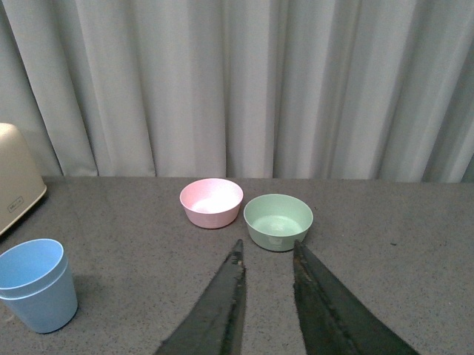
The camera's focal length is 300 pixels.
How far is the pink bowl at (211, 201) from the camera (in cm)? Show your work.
Real size ≈ 11.4 cm
Opposite edges: (181, 203), (240, 203)
Apparent size = 240 − 181 = 59 px
Depth = focal length × real size / apparent size = 300 × 11.4 / 59 = 58.0 cm
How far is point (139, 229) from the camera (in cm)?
54.6
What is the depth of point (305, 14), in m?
0.564
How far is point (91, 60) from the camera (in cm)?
55.4
